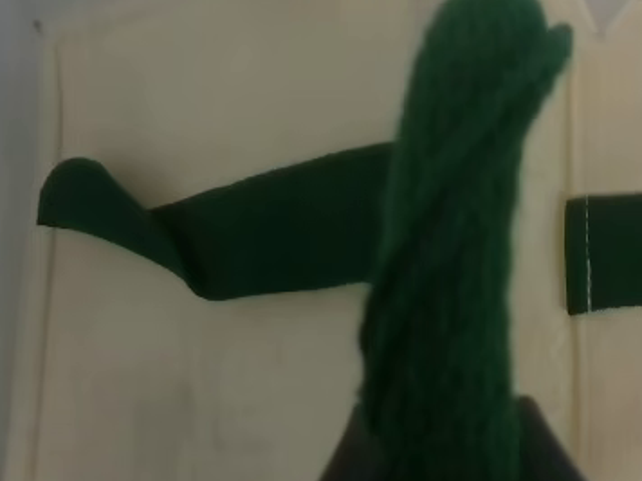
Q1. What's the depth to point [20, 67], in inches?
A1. Looks like 15.5 in.

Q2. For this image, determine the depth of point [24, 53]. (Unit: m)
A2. Looks like 0.394 m.

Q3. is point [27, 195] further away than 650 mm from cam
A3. No

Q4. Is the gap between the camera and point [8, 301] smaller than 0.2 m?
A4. No

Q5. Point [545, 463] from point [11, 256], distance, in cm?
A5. approx 30.8 cm

